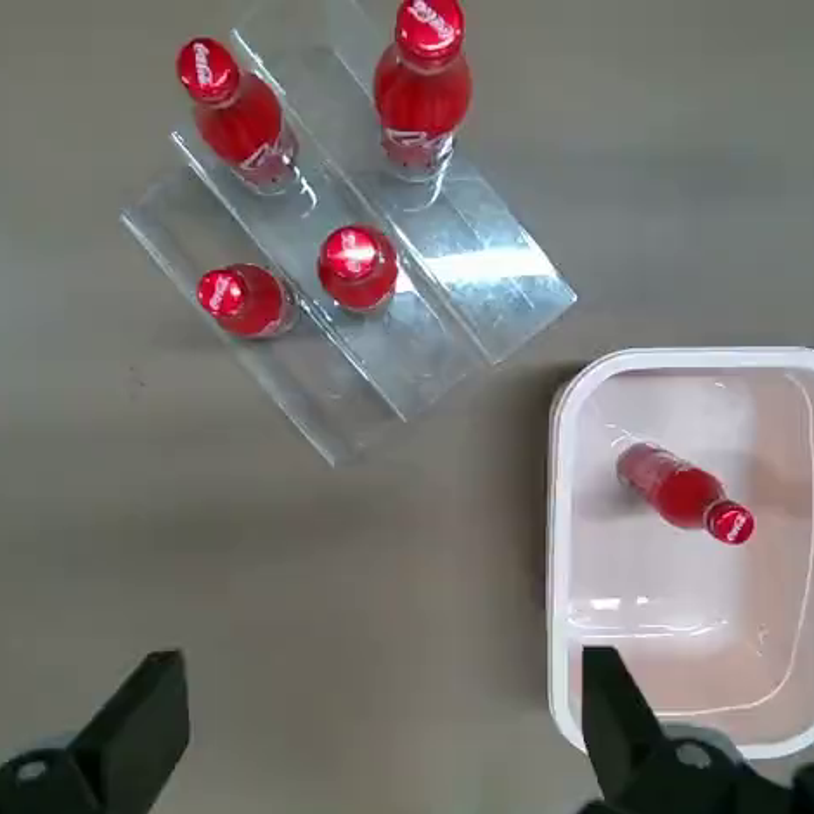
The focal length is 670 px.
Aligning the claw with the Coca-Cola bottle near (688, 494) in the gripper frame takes 20.8 centimetres right and 4.5 centimetres down.
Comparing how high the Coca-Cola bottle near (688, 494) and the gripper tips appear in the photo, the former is higher.
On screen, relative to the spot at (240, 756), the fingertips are higher.
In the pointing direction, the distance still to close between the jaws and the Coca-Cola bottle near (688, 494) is 35.6 centimetres.
